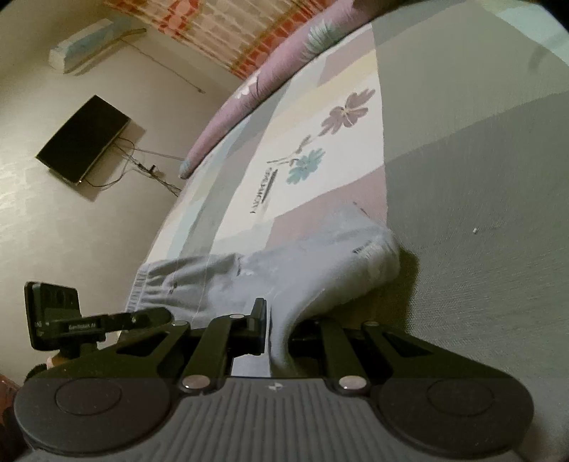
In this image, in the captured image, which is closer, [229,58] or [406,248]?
[406,248]

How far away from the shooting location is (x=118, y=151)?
5.603 feet

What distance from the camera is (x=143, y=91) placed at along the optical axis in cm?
194.4

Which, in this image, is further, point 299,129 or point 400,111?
point 299,129

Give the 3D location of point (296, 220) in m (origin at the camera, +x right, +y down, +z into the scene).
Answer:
(0.024, -0.027, 0.310)

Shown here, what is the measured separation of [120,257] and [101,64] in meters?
1.912

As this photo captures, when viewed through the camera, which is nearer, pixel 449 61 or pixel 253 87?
pixel 449 61

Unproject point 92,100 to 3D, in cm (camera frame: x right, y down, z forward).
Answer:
(-147.9, -115.9, 150.7)

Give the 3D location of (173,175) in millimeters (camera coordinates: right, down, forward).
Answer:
(-843, -564, 1992)

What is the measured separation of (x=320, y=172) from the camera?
0.325m

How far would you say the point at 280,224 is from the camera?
33.7 cm

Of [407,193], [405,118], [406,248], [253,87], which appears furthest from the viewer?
[253,87]

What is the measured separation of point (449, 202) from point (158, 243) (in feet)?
3.726

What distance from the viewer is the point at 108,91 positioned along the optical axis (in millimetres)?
1694

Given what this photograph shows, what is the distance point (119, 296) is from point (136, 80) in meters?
1.974

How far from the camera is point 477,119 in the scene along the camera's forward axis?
6.25 inches

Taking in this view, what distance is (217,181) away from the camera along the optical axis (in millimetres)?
732

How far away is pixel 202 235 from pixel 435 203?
501 mm

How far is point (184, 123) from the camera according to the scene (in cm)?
217.4

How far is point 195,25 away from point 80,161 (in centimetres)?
174.9

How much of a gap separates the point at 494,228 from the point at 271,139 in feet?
1.670

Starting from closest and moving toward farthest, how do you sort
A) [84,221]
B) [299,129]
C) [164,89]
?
[299,129], [84,221], [164,89]

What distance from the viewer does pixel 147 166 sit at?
1.863 metres
